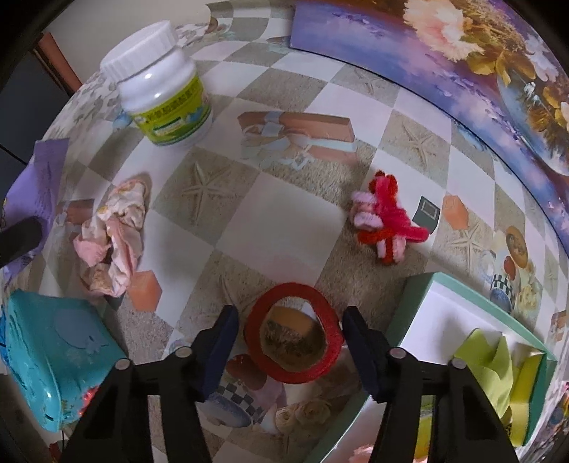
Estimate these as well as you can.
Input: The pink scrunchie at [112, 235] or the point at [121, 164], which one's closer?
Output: The pink scrunchie at [112, 235]
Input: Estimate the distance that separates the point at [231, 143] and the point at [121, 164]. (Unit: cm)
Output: 11.4 cm
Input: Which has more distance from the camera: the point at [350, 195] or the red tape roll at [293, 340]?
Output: The point at [350, 195]
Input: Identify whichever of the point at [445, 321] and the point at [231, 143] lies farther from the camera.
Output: The point at [231, 143]
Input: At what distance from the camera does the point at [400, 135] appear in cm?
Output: 15.8 cm
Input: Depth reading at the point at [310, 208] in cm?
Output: 14.1 cm
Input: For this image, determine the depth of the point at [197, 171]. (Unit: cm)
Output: 15.3 cm
